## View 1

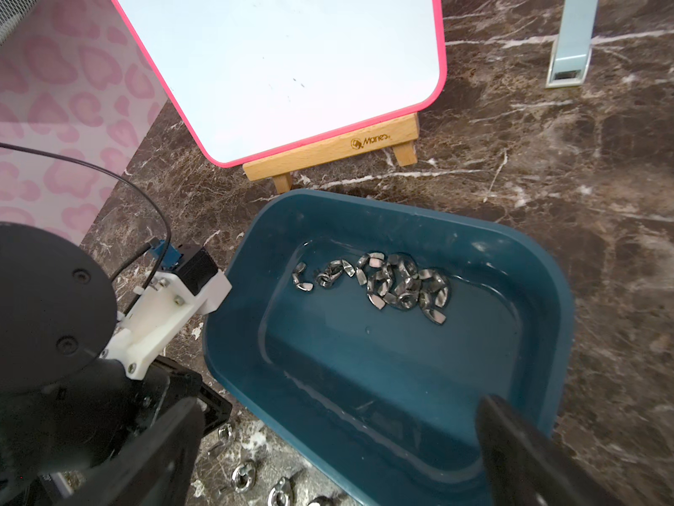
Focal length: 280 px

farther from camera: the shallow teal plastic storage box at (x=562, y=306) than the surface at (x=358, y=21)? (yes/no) no
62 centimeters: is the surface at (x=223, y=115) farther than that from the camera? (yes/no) no
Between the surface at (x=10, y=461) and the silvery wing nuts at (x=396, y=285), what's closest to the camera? the surface at (x=10, y=461)
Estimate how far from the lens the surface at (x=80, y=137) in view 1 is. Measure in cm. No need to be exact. 56 centimeters
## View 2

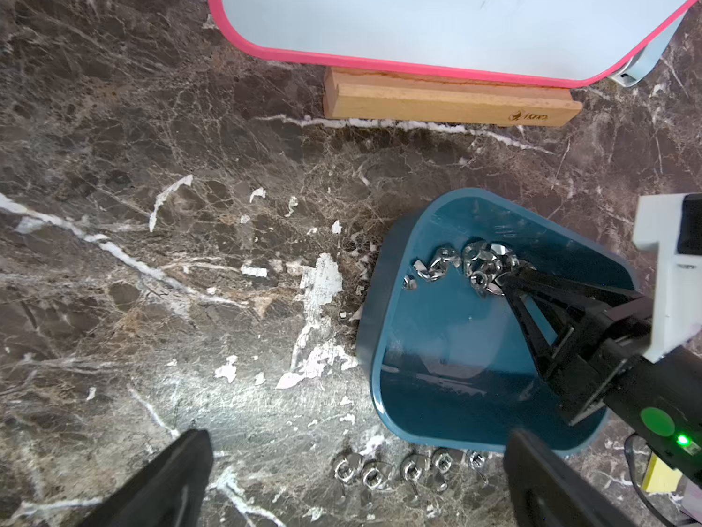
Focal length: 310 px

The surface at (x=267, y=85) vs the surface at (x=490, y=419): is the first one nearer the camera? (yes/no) yes
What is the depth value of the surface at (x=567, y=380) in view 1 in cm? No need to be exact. 19 centimeters
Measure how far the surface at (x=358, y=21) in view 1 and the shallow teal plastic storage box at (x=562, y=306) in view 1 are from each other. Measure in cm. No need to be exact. 24 centimeters
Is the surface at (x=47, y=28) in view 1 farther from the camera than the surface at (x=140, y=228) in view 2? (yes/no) yes
